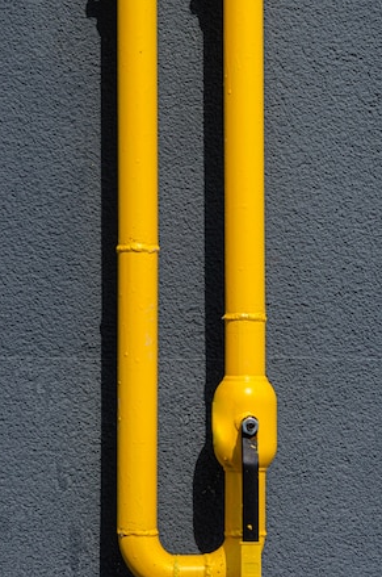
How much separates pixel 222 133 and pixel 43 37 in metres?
0.50

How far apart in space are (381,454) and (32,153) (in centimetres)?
113

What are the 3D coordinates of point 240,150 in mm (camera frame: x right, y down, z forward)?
(115, -319, 2376)

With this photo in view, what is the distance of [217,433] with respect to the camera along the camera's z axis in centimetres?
234

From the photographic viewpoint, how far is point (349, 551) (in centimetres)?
249

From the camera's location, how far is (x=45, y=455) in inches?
96.9

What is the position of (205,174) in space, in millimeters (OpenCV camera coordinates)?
(36, -281, 2527)

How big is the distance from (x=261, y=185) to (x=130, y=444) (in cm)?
67

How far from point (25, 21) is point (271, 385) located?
1.07 meters

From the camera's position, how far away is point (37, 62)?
99.0 inches

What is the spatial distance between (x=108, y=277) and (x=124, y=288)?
0.13 meters

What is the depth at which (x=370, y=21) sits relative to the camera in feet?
8.44

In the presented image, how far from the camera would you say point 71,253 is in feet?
8.19

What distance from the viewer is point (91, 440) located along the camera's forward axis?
8.10 ft

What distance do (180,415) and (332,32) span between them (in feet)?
3.36

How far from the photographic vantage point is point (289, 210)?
8.32 feet

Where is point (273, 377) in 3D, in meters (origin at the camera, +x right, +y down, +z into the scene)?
(0.20, 0.22, 2.51)

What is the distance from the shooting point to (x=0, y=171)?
250 centimetres
